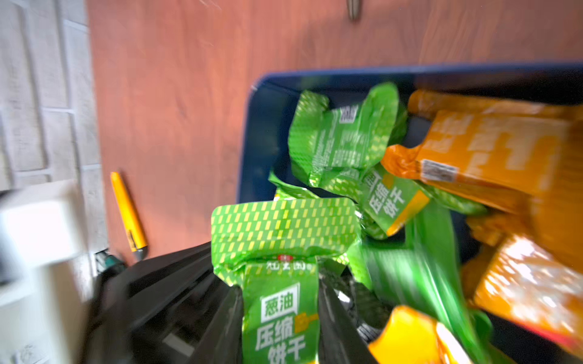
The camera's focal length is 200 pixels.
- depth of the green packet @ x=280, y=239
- 7.8 cm
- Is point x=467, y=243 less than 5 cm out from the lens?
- nope
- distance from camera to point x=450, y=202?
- 9.8 cm
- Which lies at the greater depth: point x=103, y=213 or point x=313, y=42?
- point x=103, y=213
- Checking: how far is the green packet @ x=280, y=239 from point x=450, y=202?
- 8.4 cm
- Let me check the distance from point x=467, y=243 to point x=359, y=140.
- 7.8 cm
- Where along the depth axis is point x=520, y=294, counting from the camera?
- 8.1 cm
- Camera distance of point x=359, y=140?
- 12.1 cm
